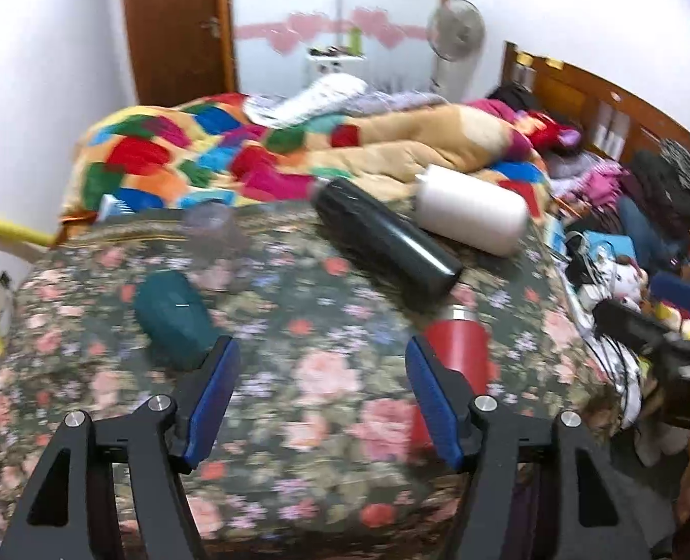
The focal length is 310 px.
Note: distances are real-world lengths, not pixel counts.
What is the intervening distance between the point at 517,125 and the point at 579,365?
1001 millimetres

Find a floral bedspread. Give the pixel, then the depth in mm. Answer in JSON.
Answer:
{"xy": [323, 392], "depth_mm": 253}

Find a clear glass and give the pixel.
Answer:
[214, 232]

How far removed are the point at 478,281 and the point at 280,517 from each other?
1.023 feet

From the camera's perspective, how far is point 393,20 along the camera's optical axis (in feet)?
5.109

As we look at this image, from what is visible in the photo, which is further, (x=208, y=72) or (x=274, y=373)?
(x=208, y=72)

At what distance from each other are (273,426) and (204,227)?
19.5cm

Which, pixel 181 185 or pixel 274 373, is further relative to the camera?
pixel 181 185

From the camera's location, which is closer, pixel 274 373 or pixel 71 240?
pixel 274 373

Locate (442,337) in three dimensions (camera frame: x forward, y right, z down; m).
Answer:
(0.230, 0.075, 0.045)

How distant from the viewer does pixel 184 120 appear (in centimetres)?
75.1

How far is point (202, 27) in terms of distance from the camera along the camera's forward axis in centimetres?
166.9

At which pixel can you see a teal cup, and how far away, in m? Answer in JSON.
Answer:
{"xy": [173, 321], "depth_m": 0.227}

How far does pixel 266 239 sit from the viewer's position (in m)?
0.373

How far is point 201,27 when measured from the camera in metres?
1.660

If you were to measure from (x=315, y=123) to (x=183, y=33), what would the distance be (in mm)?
2145

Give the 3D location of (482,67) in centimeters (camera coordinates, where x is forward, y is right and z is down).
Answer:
(147.8, 89.4, -130.4)

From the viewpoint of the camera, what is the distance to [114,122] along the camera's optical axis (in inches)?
24.24

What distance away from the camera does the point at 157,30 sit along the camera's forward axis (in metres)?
1.541

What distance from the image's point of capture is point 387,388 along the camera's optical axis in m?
0.258
